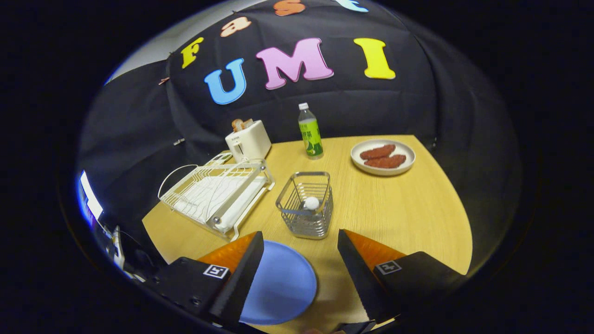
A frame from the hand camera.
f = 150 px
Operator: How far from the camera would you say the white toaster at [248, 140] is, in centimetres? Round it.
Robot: 50 centimetres
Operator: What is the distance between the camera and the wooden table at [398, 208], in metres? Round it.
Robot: 0.23 metres
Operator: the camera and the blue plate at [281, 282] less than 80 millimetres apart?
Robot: No
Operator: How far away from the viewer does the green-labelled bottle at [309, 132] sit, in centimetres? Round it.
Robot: 45 centimetres
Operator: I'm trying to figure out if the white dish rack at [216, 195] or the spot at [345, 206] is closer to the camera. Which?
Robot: The spot at [345, 206]
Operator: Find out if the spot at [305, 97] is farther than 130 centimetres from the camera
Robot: No
